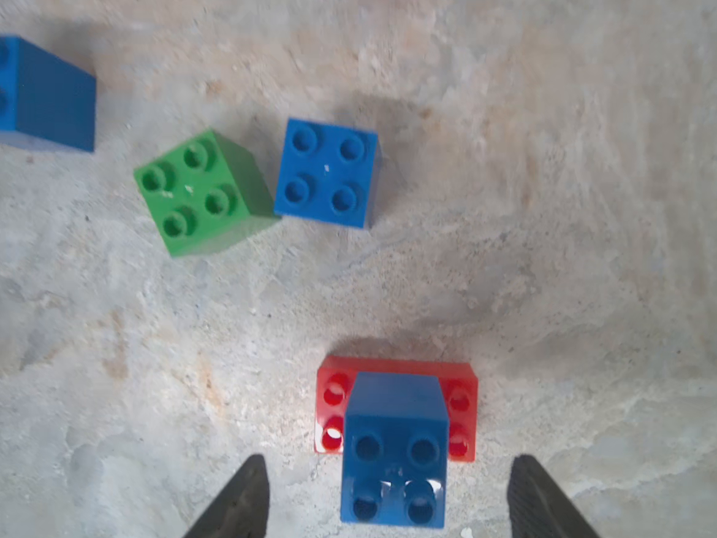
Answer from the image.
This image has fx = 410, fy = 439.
The sideways correction needed to align the end effector with the small green studded plastic brick at (x=205, y=191) is 2.6 in to the left.
The gripper is lined up with the small blue brick at (x=328, y=178) once it moves 0.9 in to the left and 1.5 in up.
Along where the gripper points, the separation between its tips and the small blue brick at (x=328, y=178) is 2.9 in.
The forward offset of the small green studded plastic brick at (x=205, y=191) from the gripper's fingertips along the gripper's pointing direction is 2.8 in.
